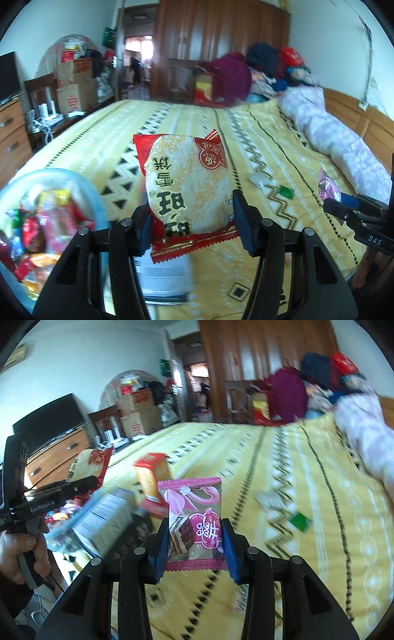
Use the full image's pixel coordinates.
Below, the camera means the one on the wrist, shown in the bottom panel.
The z-distance from the camera to the pink cake packet seen at (194, 524) is 0.11 m.
From the viewpoint, the point at (168, 411) is farther than the point at (89, 447) by approximately 0.84 m.
The point at (249, 466) sits 0.59 m from the camera.
Seen from the camera, the point at (76, 484) lies at a depth of 0.16 m.
Seen from the camera, the point at (109, 368) lies at a depth of 1.34 m.
From the lens, the point at (153, 392) is about 1.79 m away.
